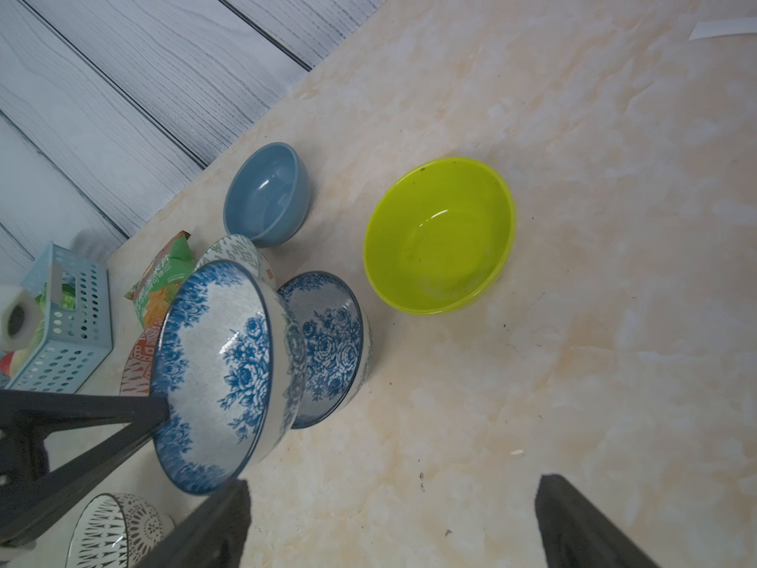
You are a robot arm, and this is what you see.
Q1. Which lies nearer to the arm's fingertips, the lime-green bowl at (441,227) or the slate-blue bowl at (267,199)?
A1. The lime-green bowl

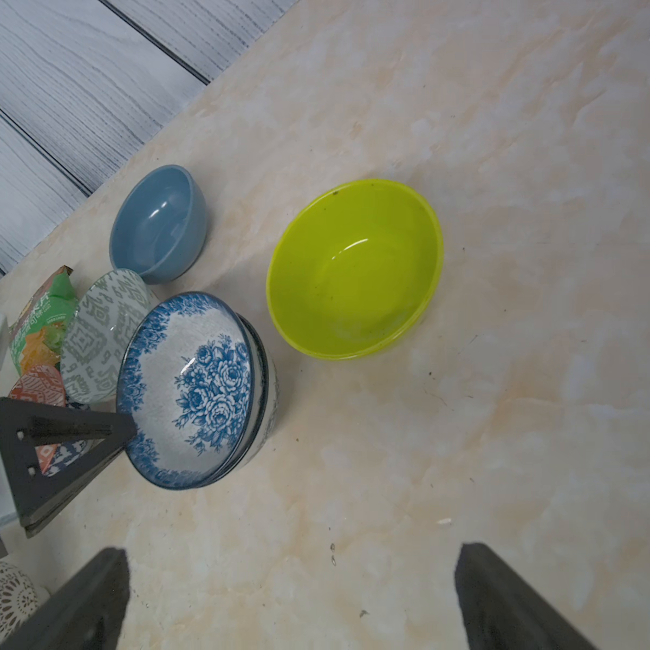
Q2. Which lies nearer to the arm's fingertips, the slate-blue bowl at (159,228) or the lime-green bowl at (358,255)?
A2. The lime-green bowl

